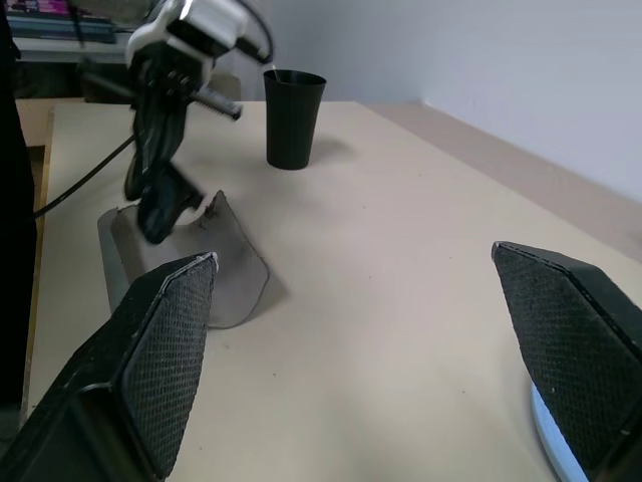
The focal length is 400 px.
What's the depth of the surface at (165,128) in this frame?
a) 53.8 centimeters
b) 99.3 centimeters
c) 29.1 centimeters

c

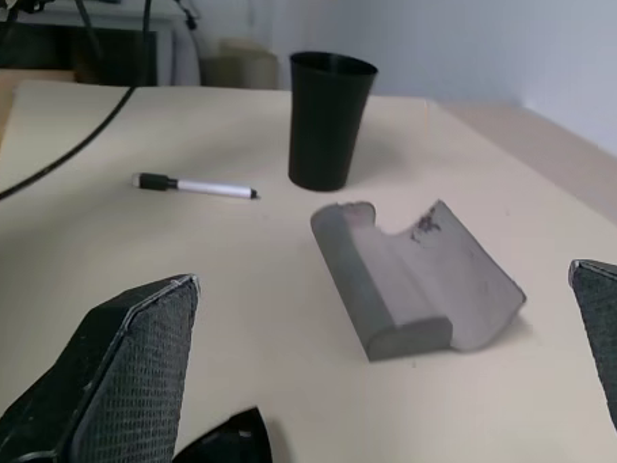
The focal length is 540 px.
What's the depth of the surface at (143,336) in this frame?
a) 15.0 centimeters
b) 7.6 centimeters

b

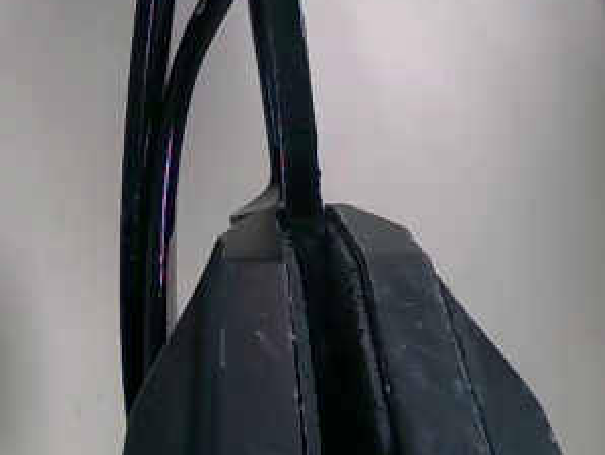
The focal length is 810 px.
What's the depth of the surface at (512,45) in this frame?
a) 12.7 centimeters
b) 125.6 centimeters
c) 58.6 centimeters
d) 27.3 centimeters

d

